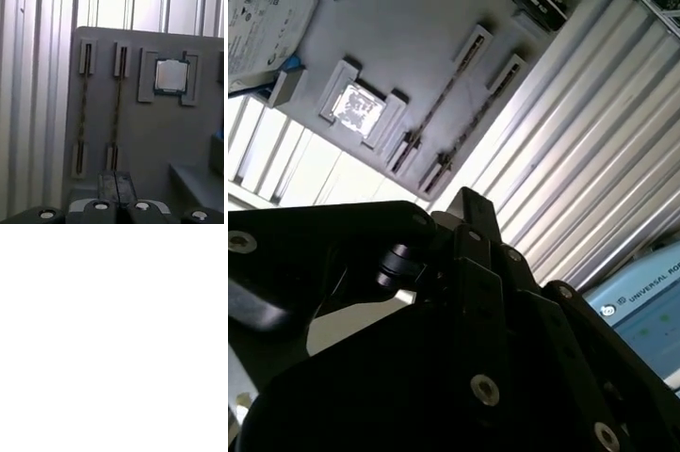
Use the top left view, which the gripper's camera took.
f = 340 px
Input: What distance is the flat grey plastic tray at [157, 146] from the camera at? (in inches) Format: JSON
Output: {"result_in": 14.5}
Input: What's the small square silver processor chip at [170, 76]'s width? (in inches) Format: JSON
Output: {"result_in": 1.3}
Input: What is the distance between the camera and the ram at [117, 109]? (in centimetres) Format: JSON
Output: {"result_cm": 36.1}
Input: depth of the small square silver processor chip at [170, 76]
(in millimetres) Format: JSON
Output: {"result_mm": 352}
